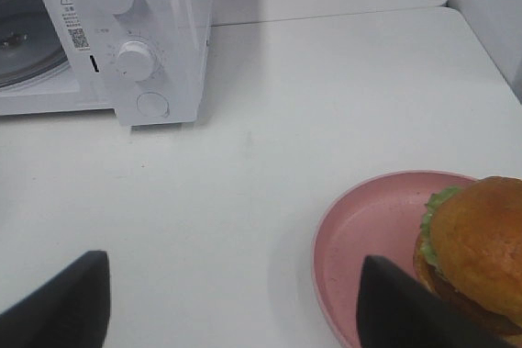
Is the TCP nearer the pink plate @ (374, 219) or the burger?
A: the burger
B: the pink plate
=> A
